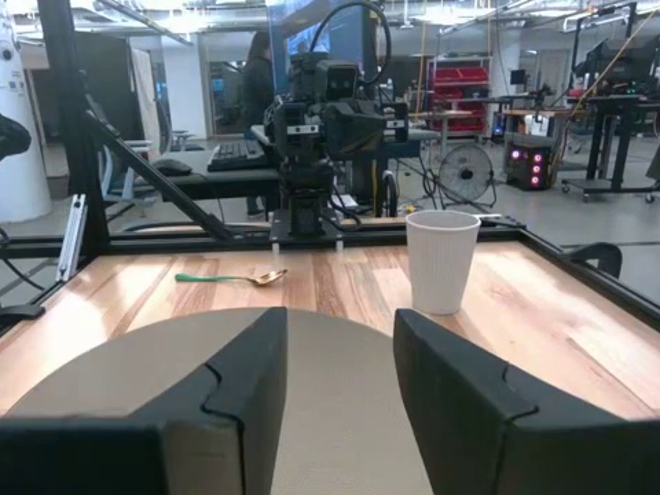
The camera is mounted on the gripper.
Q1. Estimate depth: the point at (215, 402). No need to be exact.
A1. around 62 millimetres

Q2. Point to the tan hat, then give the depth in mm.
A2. I can't spot any tan hat.

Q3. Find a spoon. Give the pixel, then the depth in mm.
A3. (230, 278), 640 millimetres

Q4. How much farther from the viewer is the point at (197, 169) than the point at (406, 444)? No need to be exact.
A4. around 779 millimetres

